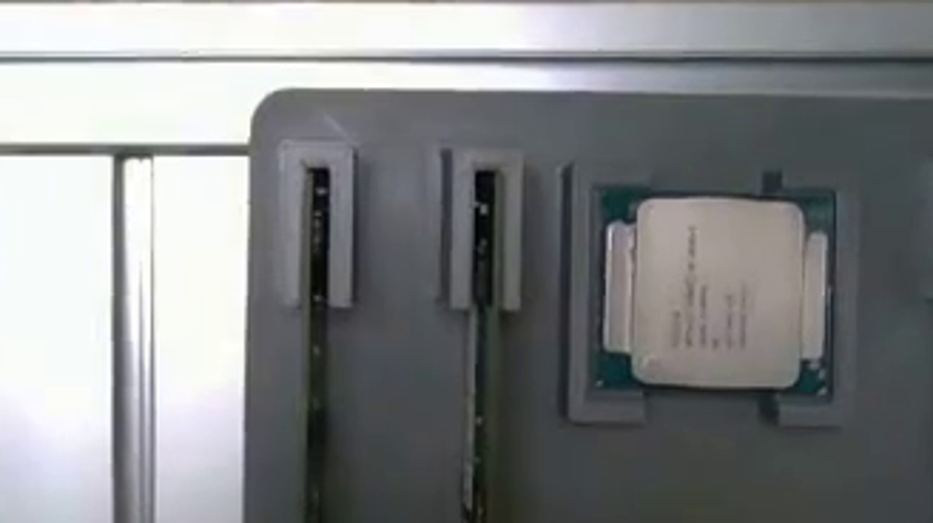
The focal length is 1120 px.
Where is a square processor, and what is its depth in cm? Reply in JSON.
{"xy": [712, 288], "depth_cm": 24.7}
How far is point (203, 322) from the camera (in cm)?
27.0
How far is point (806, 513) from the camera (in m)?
0.260
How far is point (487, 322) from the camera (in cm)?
24.4
